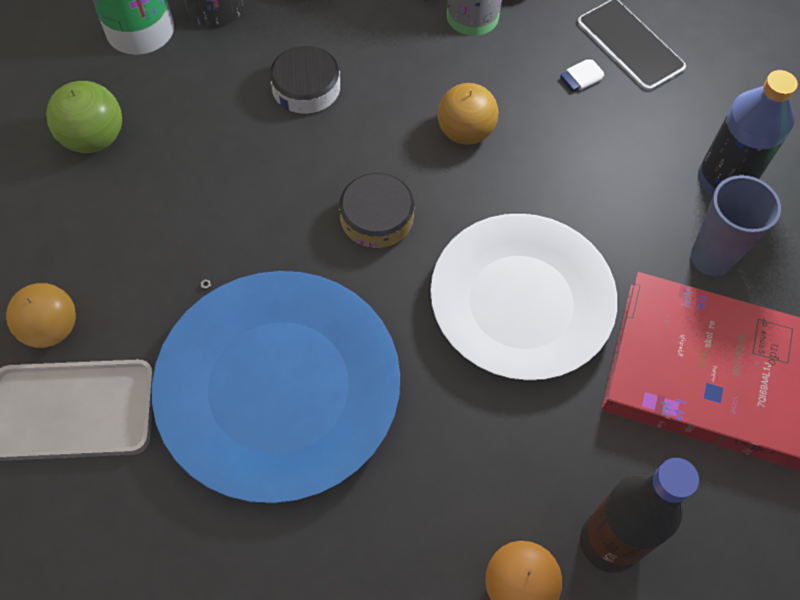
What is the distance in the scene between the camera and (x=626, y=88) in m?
1.14

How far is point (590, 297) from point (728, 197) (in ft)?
0.59

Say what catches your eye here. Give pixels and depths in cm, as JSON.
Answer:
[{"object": "plug", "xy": [582, 75], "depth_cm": 112.8}, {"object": "can", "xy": [305, 79], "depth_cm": 109.0}]

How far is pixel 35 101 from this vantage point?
111.4cm

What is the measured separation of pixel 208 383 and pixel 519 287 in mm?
355

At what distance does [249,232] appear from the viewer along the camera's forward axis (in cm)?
103.3

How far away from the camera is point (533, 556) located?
0.81 m

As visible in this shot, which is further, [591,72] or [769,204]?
[591,72]

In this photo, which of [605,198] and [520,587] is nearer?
[520,587]

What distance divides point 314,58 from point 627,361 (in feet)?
1.73

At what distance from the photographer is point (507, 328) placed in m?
0.98

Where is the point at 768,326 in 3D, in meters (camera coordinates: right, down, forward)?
(0.392, 0.028, 0.952)

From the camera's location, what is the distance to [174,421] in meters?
0.91

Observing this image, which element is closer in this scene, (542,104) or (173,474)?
(173,474)

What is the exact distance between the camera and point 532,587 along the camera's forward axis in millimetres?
798

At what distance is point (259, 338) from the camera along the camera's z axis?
0.97 metres

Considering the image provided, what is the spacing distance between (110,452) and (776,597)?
667 mm

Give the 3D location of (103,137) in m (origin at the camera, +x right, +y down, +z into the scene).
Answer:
(-0.344, -0.189, 1.040)
